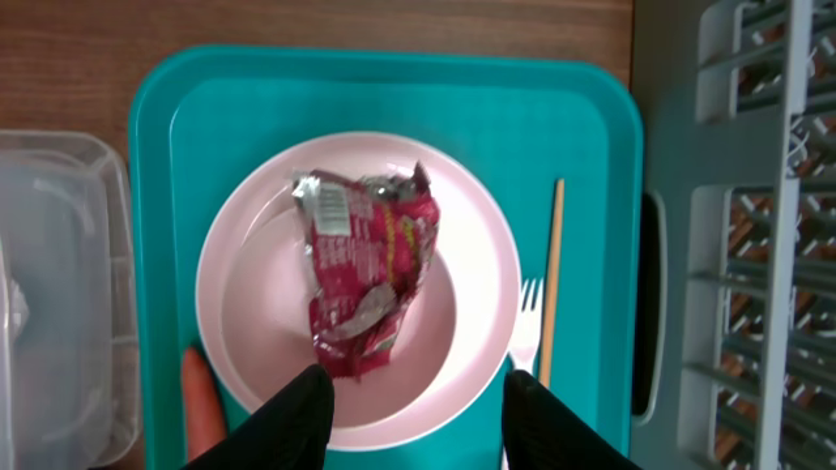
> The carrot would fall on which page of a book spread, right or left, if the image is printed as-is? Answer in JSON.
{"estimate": "left"}
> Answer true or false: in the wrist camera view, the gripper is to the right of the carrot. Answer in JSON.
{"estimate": "true"}
